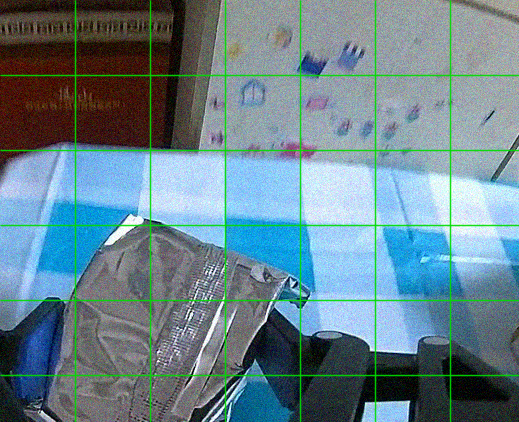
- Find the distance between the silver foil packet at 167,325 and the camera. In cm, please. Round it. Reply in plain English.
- In camera coordinates, the silver foil packet at 167,325 has a depth of 12 cm.
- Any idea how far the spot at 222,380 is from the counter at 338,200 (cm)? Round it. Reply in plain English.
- The vector from the spot at 222,380 to the counter at 338,200 has a length of 23 cm.
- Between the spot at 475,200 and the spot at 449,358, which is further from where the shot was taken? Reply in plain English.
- Out of the spot at 449,358 and the spot at 475,200, the one further from the camera is the spot at 475,200.
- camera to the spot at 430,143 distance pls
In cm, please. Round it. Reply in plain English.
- The camera is separated from the spot at 430,143 by 36 cm.
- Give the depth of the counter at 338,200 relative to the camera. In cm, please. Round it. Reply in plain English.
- The depth of the counter at 338,200 is 34 cm.
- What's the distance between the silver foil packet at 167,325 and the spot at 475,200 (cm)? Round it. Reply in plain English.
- The straight-line distance between the silver foil packet at 167,325 and the spot at 475,200 is 32 cm.
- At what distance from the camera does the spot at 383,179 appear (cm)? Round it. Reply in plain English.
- Measured from the camera, the spot at 383,179 is 36 cm away.
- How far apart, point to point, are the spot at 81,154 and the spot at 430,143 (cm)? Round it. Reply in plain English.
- Between the spot at 81,154 and the spot at 430,143, the distance is 26 cm.
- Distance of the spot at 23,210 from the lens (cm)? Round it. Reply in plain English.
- From the lens, the spot at 23,210 is about 28 cm away.
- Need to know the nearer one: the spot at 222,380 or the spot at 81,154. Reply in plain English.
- When the spot at 222,380 and the spot at 81,154 are compared by distance to the camera, the closer is the spot at 222,380.
